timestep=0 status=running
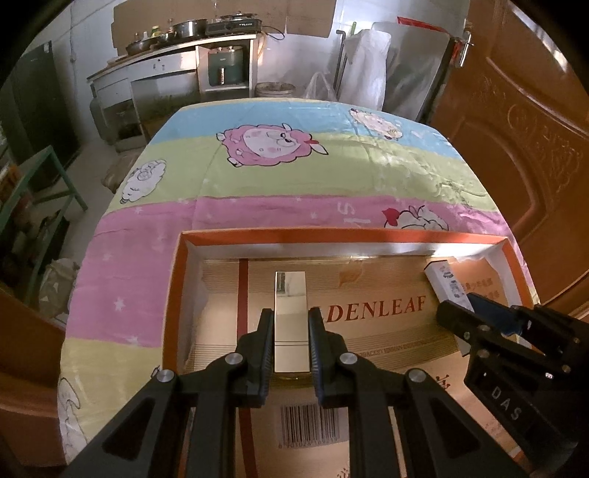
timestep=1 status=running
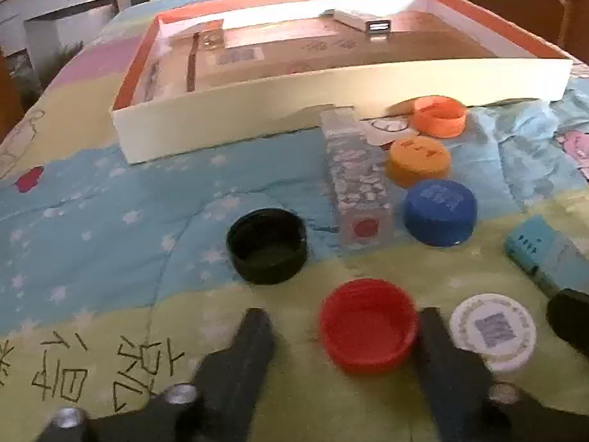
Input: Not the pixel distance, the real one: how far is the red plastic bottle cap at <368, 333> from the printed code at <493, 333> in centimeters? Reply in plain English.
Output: The direct distance between the red plastic bottle cap at <368, 333> and the printed code at <493, 333> works out to 3.9 cm.
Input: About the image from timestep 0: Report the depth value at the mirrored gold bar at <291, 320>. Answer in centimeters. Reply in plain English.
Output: The depth of the mirrored gold bar at <291, 320> is 11.1 cm.
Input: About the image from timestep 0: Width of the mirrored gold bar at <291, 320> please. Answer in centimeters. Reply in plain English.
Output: A grasp on the mirrored gold bar at <291, 320> requires a jaw opening of about 1.6 cm.
